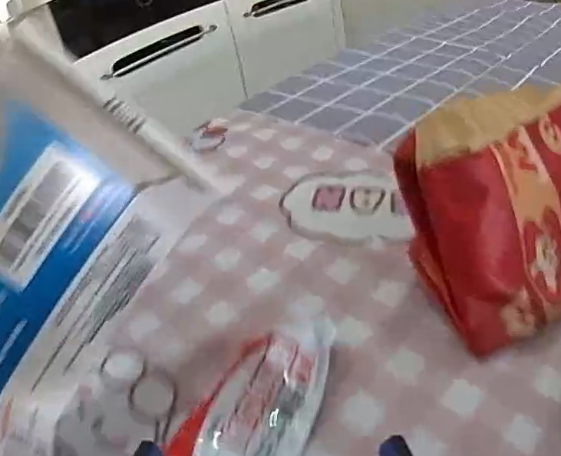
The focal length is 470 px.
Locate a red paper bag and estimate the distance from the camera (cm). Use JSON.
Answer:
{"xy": [518, 225], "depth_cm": 14.5}

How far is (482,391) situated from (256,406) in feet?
0.253

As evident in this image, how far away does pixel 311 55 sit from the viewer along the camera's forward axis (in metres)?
1.396

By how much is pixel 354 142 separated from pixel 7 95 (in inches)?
8.14

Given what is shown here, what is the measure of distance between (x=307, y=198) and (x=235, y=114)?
5.26 inches

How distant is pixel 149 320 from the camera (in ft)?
0.634

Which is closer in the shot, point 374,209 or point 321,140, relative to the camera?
point 374,209

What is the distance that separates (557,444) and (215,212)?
0.193 metres

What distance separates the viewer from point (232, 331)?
0.181 metres

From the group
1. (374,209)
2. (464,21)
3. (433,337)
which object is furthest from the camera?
(464,21)

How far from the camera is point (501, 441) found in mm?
125

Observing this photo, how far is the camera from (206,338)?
0.180m

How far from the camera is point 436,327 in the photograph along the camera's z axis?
0.166m

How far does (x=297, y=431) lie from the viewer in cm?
14.1

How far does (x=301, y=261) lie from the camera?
0.206m

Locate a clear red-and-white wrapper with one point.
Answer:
(257, 417)

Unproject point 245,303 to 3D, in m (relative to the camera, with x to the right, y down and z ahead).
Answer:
(-0.014, 0.031, 0.192)

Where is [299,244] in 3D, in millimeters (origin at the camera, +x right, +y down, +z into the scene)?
(9, 7, 216)

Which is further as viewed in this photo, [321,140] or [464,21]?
[464,21]
